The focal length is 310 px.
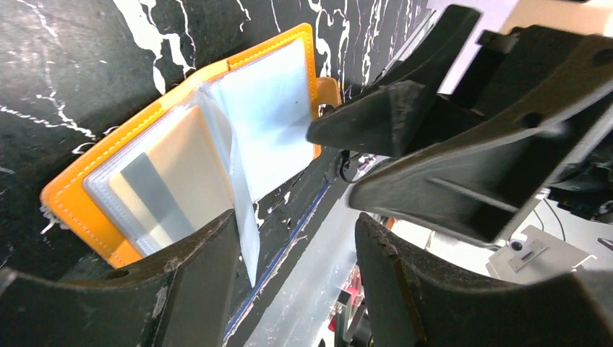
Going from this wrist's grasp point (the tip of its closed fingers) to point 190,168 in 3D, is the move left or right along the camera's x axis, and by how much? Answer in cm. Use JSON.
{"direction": "left", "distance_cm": 5.2}

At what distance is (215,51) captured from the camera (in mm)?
159

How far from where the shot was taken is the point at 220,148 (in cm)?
16.9

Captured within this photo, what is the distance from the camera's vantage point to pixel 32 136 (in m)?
0.10

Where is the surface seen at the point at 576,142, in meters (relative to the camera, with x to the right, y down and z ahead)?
(0.116, -0.015, 0.130)

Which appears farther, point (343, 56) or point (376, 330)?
point (343, 56)

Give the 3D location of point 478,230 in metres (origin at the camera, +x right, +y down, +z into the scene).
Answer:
(0.091, 0.028, 0.160)

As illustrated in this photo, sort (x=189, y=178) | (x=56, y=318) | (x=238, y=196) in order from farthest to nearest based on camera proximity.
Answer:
(x=238, y=196)
(x=189, y=178)
(x=56, y=318)

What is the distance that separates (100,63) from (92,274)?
9.1cm

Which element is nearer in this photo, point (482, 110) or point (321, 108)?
point (482, 110)

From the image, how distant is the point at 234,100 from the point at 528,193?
0.15 meters

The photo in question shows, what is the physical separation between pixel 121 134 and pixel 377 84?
0.14 metres

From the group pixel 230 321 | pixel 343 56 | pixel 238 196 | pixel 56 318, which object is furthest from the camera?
pixel 343 56

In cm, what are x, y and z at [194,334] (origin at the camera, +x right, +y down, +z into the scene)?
(-2.9, 4.3, 8.5)

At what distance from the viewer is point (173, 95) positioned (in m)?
0.14

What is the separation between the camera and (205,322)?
3.68 inches

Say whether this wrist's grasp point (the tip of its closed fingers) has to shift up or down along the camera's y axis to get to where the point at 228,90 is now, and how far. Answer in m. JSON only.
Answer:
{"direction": "up", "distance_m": 0.062}

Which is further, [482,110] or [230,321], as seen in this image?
[230,321]

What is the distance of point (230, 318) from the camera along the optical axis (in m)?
0.27

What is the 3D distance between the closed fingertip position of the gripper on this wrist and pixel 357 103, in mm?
79

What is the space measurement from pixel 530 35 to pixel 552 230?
942mm

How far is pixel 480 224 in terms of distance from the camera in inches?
6.31

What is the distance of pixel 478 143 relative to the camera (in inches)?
5.20

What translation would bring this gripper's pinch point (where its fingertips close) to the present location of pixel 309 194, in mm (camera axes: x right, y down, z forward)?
(11, 2, 198)

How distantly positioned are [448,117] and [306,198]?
0.599 feet

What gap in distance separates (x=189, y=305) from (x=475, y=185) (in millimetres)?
137

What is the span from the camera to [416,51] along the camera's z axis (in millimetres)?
193
